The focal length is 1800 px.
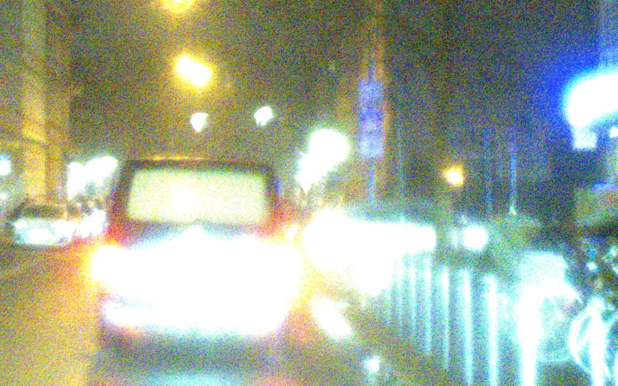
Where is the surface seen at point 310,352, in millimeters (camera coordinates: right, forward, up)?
(8, 16452, -1453)

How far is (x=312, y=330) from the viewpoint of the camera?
1633cm

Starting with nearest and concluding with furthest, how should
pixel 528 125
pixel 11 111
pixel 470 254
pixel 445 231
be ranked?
pixel 470 254
pixel 445 231
pixel 528 125
pixel 11 111

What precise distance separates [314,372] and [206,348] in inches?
39.7

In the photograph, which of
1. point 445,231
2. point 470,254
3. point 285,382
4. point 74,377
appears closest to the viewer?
point 74,377

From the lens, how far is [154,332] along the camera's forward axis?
636 inches

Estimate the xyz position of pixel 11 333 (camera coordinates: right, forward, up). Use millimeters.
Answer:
(-3385, 20282, -1583)

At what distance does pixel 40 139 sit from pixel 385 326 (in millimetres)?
49598

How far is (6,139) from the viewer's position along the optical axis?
233ft

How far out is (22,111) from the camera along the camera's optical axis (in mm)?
71054

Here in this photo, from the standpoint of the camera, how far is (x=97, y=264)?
53.4 ft

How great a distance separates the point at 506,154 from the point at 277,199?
136 ft

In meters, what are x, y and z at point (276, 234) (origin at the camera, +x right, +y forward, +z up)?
(-0.29, 16.34, -0.37)

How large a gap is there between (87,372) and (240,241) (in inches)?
75.5

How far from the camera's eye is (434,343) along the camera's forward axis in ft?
63.8

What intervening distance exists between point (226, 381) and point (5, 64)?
58.9 meters

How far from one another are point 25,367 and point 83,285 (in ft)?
3.02

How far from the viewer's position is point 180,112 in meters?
16.4

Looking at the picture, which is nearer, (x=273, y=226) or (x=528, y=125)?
(x=273, y=226)

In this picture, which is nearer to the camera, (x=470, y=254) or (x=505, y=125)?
(x=470, y=254)

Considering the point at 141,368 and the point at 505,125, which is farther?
the point at 505,125

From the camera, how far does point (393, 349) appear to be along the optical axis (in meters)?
23.5

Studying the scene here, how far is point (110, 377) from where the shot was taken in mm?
15228
